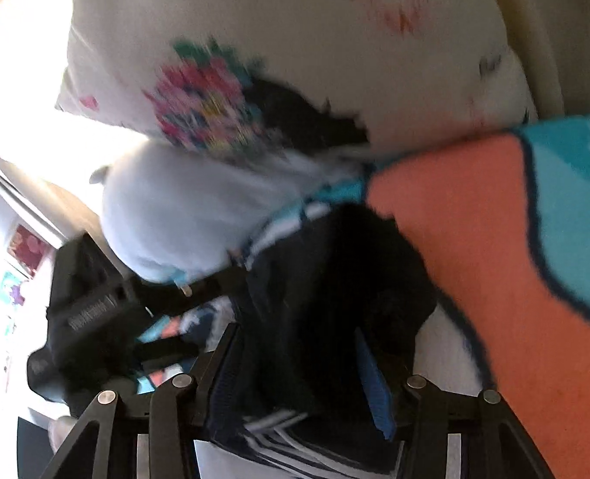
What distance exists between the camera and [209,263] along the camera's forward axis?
319 mm

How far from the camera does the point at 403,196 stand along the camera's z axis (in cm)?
17.2

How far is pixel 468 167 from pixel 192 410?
194 mm

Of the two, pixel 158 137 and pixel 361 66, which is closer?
pixel 361 66

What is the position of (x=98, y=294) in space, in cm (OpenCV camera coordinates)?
(-10.0, 2.6, 10.6)

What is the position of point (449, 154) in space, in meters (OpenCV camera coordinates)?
(0.110, -0.063, 0.160)

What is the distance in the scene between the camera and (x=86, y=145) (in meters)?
0.337

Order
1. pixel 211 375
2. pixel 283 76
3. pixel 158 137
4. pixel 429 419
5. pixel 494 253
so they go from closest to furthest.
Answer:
pixel 429 419 → pixel 211 375 → pixel 494 253 → pixel 283 76 → pixel 158 137

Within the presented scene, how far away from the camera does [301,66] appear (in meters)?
0.130

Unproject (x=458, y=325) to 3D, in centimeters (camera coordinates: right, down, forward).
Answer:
(7.7, 3.9, 10.3)

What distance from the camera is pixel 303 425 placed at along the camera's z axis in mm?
107

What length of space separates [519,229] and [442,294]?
57 millimetres

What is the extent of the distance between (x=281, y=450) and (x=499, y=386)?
0.112 m

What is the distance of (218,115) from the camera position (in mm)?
180

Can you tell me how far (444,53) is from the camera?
11.2cm

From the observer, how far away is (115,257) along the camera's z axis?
1.504 ft

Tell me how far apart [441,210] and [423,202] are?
0.015 meters

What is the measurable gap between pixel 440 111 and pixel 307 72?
3.87 inches

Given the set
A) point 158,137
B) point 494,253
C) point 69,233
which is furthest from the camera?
point 69,233

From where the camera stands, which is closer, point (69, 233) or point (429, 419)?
point (429, 419)

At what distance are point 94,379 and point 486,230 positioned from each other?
0.241m

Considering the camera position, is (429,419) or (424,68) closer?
(429,419)

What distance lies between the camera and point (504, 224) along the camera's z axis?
4.32 inches
